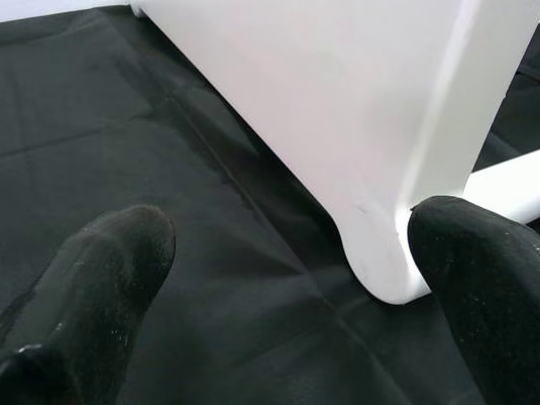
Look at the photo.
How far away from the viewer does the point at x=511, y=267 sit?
0.070 m
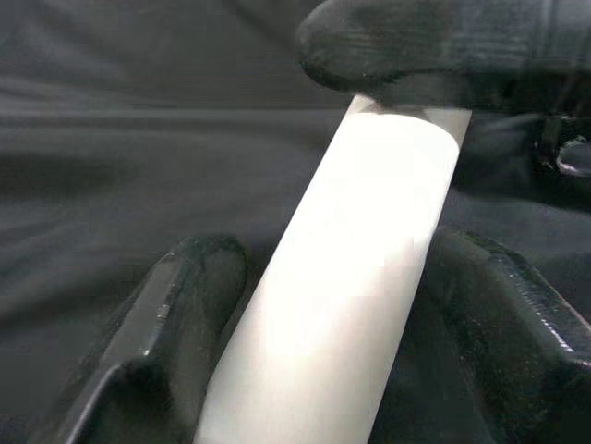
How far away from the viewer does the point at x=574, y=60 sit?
0.077 m
